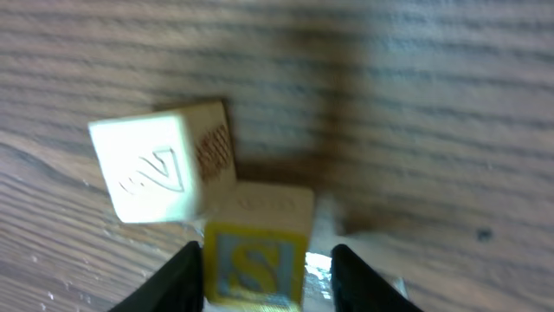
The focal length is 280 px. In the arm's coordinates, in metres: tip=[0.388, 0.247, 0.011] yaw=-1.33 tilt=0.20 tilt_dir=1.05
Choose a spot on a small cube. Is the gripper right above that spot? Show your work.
Small cube: pixel (164, 150)
Where the gripper would land: (273, 258)
Gap right in the image ≈ -0.028 m
Gap up in the image ≈ 0.039 m
Image right, in the arm's axes = (cos(yaw), sin(yaw)) = (cos(-1.33), sin(-1.33)) = (0.238, -0.971)
Image up, in the arm's axes = (-sin(yaw), cos(yaw)) = (0.971, 0.238)
Move = gap right × image right + gap up × image up = -0.028 × (0.238, -0.971) + 0.039 × (0.971, 0.238) = (0.031, 0.036) m
Goal = tip + move = (0.388, 0.247) + (0.031, 0.036) = (0.419, 0.283) m
Length of the move = √(0.031² + 0.036²) = 0.048 m
Lined up (within 0.02 m)? 0.048 ≥ 0.02, so no
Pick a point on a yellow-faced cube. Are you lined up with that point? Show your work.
Yellow-faced cube: pixel (258, 228)
Where the gripper would land: (273, 258)
Gap right in the image ≈ -0.002 m
Gap up in the image ≈ 0.019 m
Image right, in the arm's axes = (cos(yaw), sin(yaw)) = (cos(-1.33), sin(-1.33)) = (0.238, -0.971)
Image up, in the arm's axes = (-sin(yaw), cos(yaw)) = (0.971, 0.238)
Move = gap right × image right + gap up × image up = -0.002 × (0.238, -0.971) + 0.019 × (0.971, 0.238) = (0.018, 0.006) m
Goal = tip + move = (0.388, 0.247) + (0.018, 0.006) = (0.406, 0.253) m
Length of the move = √(0.018² + 0.006²) = 0.019 m
Lined up (within 0.02 m)? 0.019 < 0.02, so yes
